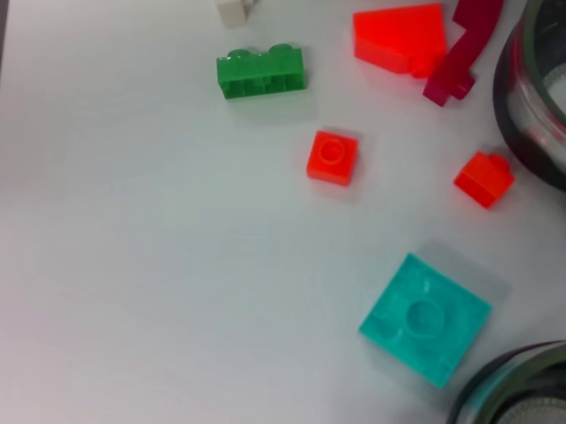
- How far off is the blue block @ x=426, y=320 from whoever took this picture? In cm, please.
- Around 19.7 centimeters.
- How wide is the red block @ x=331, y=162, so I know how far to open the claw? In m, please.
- The red block @ x=331, y=162: about 0.016 meters.
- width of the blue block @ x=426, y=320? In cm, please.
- roughly 3.1 centimeters
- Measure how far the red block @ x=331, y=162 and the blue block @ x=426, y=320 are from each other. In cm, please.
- About 6.3 centimeters apart.
